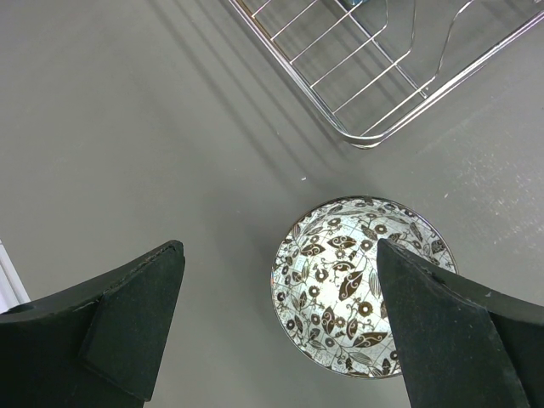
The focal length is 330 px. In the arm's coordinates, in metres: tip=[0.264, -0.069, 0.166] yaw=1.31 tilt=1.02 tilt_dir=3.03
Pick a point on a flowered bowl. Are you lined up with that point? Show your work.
Flowered bowl: at (329, 306)
Going straight down, the gripper lands at: (312, 247)
Gap right in the image: about 0.010 m
Gap up in the image: about -0.045 m
Image right, in the arm's axes = (cos(yaw), sin(yaw)) = (cos(1.31), sin(1.31)) = (0.258, 0.966)
Image up, in the arm's axes = (-sin(yaw), cos(yaw)) = (-0.966, 0.258)
Move = gap right * image right + gap up * image up = 0.010 * (0.258, 0.966) + (-0.045) * (-0.966, 0.258) = (0.046, -0.002) m
New position = tip + move = (0.264, -0.069) + (0.046, -0.002) = (0.310, -0.071) m
Length of the move = sqrt(0.046^2 + (-0.002)^2) = 0.046 m
Lined up (within 0.02 m)? 0.046 >= 0.02, so no
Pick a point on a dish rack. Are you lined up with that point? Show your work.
Dish rack: at (372, 63)
Going straight down, the gripper lands at: (312, 247)
Gap right in the image: about 0.050 m
Gap up in the image: about 0.161 m
Image right, in the arm's axes = (cos(yaw), sin(yaw)) = (cos(1.31), sin(1.31)) = (0.258, 0.966)
Image up, in the arm's axes = (-sin(yaw), cos(yaw)) = (-0.966, 0.258)
Move = gap right * image right + gap up * image up = 0.050 * (0.258, 0.966) + 0.161 * (-0.966, 0.258) = (-0.143, 0.090) m
New position = tip + move = (0.264, -0.069) + (-0.143, 0.090) = (0.121, 0.021) m
Length of the move = sqrt((-0.143)^2 + 0.090^2) = 0.169 m
Lined up (within 0.02 m)? 0.169 >= 0.02, so no
